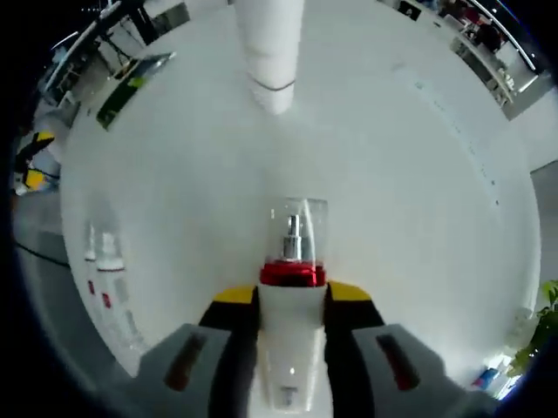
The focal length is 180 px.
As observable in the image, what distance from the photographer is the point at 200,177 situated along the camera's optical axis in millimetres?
135

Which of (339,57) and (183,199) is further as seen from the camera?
(339,57)

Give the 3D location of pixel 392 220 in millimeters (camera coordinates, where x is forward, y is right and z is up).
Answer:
(136, 85, -14)

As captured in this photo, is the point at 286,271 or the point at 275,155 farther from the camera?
the point at 275,155

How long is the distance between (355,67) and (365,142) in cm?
11.8

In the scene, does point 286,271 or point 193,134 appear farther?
point 193,134

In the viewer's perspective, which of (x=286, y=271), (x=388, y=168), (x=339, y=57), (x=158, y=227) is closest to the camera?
(x=286, y=271)

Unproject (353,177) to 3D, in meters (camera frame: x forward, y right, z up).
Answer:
(0.141, 0.050, 0.022)

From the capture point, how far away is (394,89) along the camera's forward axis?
0.168 metres

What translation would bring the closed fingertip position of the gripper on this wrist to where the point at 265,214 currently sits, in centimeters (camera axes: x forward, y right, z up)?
(0.4, -3.0, 4.8)

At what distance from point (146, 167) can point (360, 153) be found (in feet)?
0.659

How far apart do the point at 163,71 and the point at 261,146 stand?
0.217 m

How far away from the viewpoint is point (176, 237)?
0.125 m

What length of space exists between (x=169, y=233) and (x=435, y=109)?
1.129 feet

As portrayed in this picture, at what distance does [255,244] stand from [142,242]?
4.25 inches

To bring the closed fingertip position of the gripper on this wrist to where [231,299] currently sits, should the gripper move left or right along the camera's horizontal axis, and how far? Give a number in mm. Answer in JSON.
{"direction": "left", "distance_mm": 43}

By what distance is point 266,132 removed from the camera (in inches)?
5.69

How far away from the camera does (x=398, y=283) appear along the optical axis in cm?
12.7

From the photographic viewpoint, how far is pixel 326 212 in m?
0.135

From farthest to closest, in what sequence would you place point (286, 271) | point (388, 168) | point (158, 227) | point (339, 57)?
1. point (339, 57)
2. point (388, 168)
3. point (158, 227)
4. point (286, 271)

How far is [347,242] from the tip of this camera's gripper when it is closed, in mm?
41

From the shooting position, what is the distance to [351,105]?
0.156m

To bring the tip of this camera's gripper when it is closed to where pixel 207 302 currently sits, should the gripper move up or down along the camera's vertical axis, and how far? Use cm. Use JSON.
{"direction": "down", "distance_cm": 2.1}

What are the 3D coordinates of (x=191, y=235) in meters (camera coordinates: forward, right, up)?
(0.126, -0.077, -0.024)

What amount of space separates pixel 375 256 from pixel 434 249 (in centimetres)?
7.3

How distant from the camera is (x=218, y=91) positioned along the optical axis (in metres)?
0.152

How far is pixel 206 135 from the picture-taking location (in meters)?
0.142
